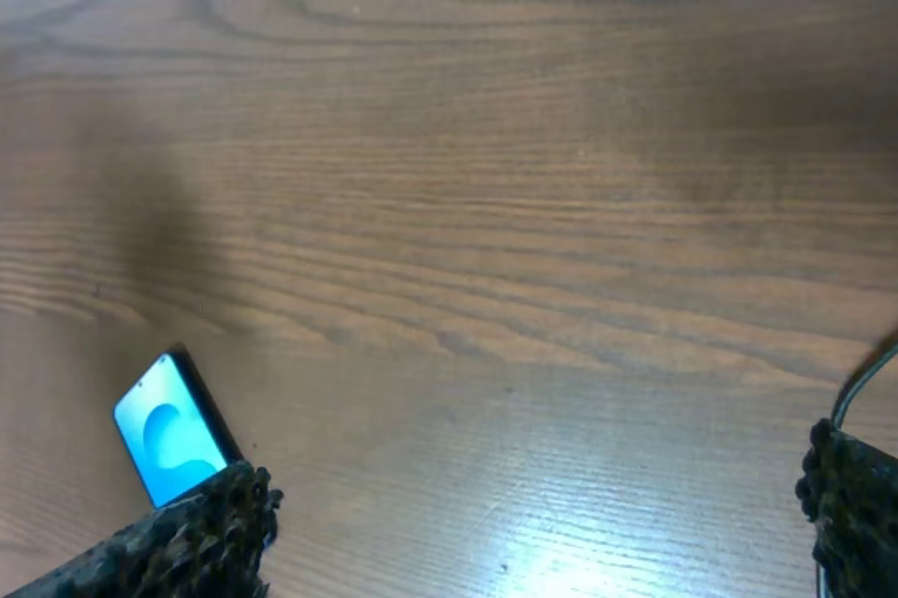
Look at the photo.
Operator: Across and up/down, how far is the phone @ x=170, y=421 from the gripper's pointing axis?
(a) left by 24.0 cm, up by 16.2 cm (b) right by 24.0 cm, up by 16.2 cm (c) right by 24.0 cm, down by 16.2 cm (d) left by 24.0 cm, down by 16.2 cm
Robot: (d)
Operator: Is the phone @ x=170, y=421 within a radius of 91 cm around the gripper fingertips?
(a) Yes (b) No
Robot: (a)
